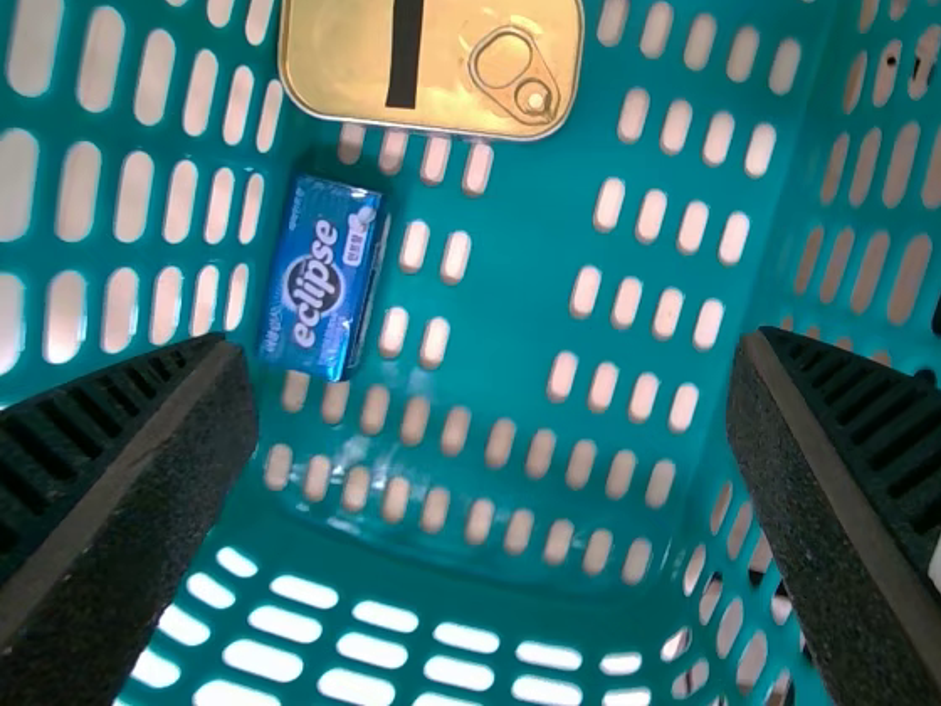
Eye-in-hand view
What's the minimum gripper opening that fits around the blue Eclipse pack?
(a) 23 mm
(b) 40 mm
b

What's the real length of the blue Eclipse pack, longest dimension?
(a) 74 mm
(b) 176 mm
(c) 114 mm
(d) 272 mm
a

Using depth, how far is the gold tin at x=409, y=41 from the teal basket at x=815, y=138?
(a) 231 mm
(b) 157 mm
b

